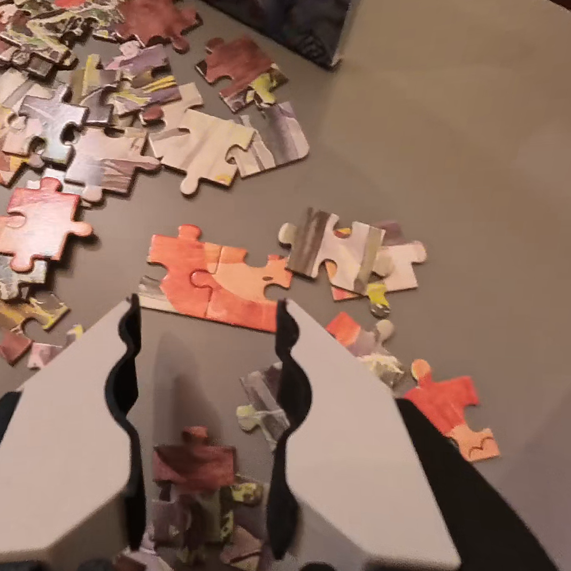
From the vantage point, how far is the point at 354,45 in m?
0.236

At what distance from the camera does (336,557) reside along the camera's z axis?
64 millimetres

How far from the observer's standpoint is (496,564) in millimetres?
63

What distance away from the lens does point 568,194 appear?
21.4 centimetres

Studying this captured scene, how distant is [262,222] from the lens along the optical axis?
0.195 meters

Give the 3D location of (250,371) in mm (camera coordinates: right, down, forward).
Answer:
(-16, 36, 169)

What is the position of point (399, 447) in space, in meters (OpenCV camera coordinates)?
(0.020, 0.031, 0.081)

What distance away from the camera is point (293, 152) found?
0.684ft

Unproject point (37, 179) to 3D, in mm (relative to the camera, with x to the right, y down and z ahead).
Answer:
(-118, -49, 193)

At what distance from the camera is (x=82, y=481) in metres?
0.064

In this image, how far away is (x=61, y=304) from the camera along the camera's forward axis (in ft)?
0.558

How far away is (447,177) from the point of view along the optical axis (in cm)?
21.2
